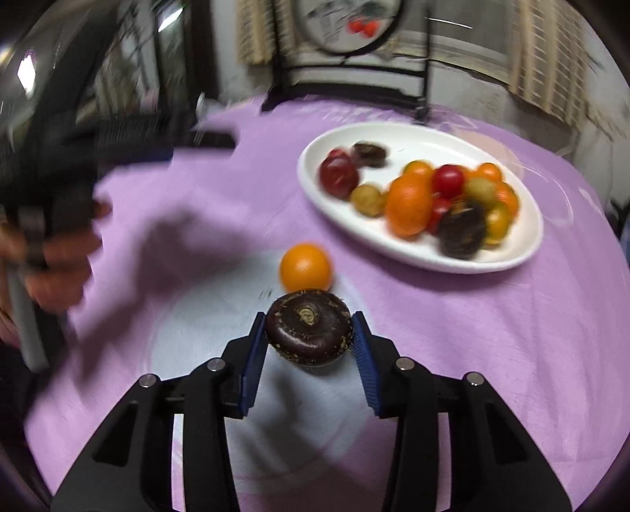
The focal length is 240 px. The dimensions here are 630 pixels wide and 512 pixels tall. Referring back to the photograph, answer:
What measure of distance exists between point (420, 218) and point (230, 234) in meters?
0.16

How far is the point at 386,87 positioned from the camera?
380mm

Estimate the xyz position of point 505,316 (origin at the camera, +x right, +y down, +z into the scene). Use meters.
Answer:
(0.141, 0.043, 0.131)

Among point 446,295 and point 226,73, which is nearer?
point 446,295

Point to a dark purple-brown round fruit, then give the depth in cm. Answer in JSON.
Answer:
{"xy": [308, 325], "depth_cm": 10.7}

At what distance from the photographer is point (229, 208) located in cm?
23.1

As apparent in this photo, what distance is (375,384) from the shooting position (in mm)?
71

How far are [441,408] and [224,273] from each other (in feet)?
0.55

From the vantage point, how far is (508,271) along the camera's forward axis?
156 mm

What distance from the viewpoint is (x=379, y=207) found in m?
0.19

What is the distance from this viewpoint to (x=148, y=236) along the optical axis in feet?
0.71

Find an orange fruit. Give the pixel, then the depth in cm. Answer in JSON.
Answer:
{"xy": [306, 267], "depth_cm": 14.4}

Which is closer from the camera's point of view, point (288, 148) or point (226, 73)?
point (288, 148)

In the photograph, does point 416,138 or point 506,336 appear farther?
point 416,138

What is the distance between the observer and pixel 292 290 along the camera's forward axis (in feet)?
0.48

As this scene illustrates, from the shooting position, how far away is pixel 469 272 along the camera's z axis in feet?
0.43

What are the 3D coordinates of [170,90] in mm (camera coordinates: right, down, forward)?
(-1033, -1215, 1221)

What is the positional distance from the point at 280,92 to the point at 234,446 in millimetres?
635

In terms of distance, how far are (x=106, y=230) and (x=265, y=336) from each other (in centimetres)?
29.4

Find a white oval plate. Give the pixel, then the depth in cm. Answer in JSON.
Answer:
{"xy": [512, 260], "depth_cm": 12.3}
